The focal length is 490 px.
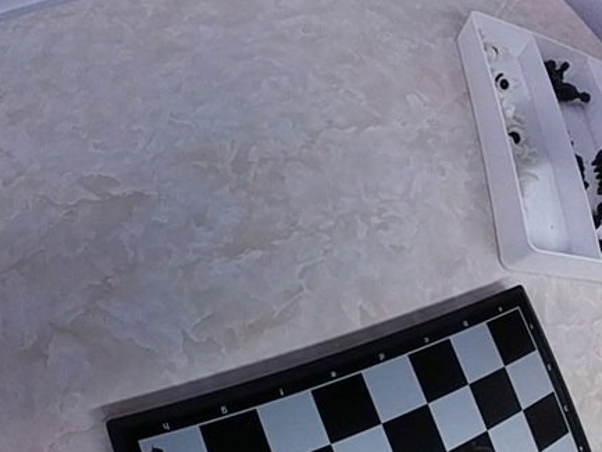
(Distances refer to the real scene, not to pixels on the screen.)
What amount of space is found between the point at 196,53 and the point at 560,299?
1.145 ft

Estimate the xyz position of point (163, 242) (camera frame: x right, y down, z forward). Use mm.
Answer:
(-85, 10, 295)

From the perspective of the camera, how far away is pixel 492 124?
15.00 inches

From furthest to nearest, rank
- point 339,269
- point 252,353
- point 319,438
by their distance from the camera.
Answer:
1. point 339,269
2. point 252,353
3. point 319,438

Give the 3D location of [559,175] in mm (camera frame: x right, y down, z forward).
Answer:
(230, -45, 396)

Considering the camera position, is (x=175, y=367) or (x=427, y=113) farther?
(x=427, y=113)

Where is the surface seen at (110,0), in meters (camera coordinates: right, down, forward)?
(-0.169, -0.200, 0.383)

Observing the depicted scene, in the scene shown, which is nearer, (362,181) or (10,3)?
(362,181)

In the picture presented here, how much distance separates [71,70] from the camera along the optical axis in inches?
13.40

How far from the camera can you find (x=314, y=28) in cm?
42.0

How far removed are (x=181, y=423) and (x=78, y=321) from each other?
85 millimetres

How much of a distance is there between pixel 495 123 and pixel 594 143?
15.9cm

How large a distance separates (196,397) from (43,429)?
9.0cm

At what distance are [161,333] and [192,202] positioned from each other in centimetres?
8.8

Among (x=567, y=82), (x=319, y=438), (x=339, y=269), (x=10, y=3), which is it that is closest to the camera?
(x=319, y=438)

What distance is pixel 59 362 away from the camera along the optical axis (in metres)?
0.247

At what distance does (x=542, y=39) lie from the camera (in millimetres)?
454

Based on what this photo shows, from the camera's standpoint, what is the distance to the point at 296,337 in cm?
28.7

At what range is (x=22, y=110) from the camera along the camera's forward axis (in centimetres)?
31.5

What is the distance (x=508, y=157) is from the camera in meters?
0.353

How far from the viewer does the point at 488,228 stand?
1.178 ft

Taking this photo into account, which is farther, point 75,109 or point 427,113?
point 427,113

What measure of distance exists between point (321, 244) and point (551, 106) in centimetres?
27.3
